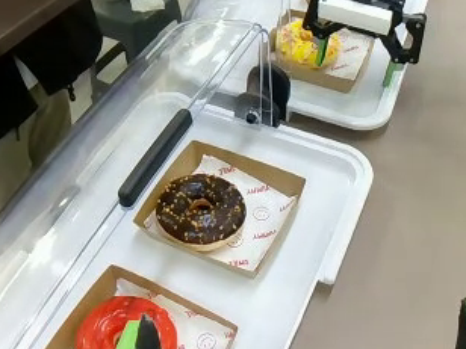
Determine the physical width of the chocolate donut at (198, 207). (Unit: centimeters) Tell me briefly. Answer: For the chocolate donut at (198, 207), the width is 9.1cm.
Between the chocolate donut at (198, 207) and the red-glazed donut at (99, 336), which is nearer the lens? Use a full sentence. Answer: Between the red-glazed donut at (99, 336) and the chocolate donut at (198, 207), the one closer to the camera is the red-glazed donut.
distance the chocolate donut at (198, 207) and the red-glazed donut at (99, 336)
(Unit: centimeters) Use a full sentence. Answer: A straight line from the chocolate donut at (198, 207) to the red-glazed donut at (99, 336) would be 17.1cm long.
